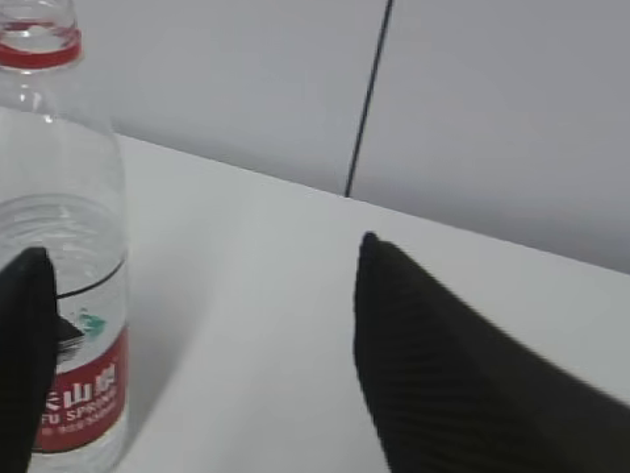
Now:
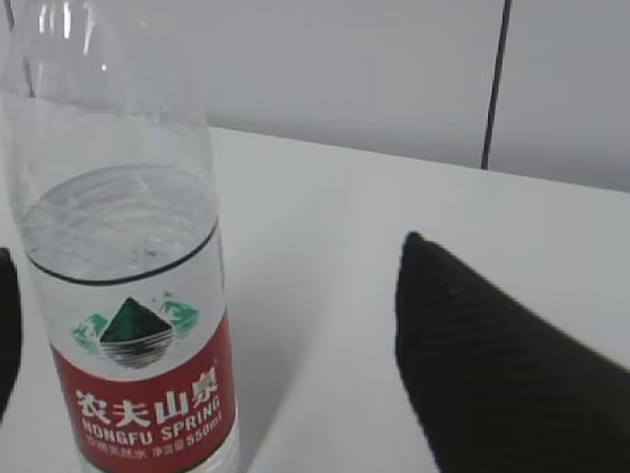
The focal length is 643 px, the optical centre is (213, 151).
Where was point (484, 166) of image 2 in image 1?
[348, 194]
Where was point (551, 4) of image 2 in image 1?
[412, 67]
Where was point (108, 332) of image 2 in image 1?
hidden
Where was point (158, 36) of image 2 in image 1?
hidden
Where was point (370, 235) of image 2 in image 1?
[250, 247]
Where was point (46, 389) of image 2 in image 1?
out of view
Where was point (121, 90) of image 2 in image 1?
[62, 154]
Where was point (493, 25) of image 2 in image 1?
[366, 78]
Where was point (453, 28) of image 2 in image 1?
[334, 75]
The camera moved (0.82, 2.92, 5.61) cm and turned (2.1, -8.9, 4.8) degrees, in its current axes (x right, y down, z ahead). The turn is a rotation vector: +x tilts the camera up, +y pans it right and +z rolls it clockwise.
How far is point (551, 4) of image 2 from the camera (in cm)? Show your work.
Match in image 1: (412, 67)
Lens distortion: small
Without the rotation = (412, 67) rotated by (-2.1, 8.9, -4.8) degrees = (519, 65)
Shift in y = 65 − 4 = 61 px
Pixels from centre = 65 − 151 = -86 px
Depth = (focal length × move down − pixels from centre × move ahead) / shift = (643 × 2.92 − (-86) × 5.61) / 61 = (1877.56 − (-482.46)) / 61 = 2360.02 / 61 = 38.7 cm
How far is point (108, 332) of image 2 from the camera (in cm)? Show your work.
Match in image 1: hidden, so can't triangulate
Estimated depth ≈ 19.6 cm
